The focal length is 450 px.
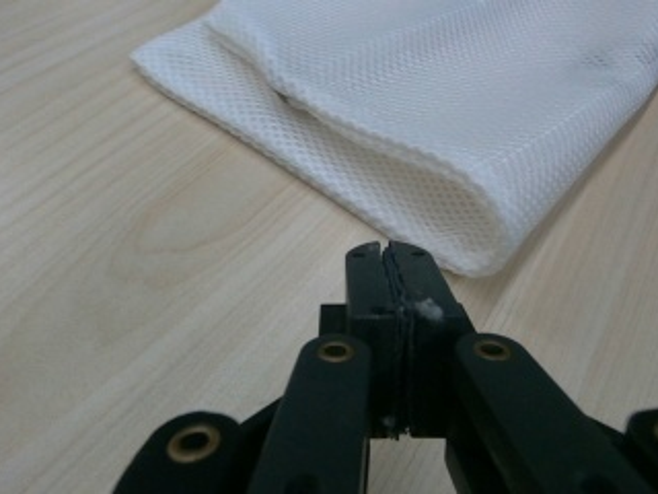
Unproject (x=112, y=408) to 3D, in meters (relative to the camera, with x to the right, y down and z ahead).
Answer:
(-0.063, 0.047, 0.133)

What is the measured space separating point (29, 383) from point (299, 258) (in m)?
0.09

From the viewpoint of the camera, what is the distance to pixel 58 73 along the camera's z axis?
0.681 feet

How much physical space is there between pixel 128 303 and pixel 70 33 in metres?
0.16

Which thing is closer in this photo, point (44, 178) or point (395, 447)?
point (395, 447)

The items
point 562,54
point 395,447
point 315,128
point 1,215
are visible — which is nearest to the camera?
point 395,447

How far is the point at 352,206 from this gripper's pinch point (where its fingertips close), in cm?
7.2

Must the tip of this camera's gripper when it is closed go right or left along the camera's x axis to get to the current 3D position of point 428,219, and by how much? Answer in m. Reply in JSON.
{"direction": "right", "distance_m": 0.026}

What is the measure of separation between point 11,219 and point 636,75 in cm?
30.3

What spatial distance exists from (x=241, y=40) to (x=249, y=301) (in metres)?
0.14

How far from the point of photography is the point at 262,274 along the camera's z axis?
161mm

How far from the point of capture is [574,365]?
15.5 centimetres

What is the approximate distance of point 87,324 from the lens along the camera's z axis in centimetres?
14.6

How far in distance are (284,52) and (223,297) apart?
0.13m

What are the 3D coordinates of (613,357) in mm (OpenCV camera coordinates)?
(105, 40, 158)

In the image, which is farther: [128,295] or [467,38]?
[467,38]

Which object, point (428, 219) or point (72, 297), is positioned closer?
point (72, 297)

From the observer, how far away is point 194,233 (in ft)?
0.55

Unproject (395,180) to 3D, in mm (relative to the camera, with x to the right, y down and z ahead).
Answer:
(28, -28, 186)

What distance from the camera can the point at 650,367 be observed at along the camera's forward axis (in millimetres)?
157

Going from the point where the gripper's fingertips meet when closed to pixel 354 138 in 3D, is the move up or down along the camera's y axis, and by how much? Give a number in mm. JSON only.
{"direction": "up", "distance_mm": 53}

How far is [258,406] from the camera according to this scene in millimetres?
137

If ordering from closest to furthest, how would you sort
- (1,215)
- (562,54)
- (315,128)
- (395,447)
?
(395,447) → (1,215) → (315,128) → (562,54)

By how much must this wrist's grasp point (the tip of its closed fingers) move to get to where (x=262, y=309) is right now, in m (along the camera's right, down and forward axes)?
(-0.038, 0.014, 0.041)

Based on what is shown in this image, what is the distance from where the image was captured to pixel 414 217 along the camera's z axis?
0.18 m

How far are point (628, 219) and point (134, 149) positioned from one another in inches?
8.59

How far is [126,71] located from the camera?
8.39 inches
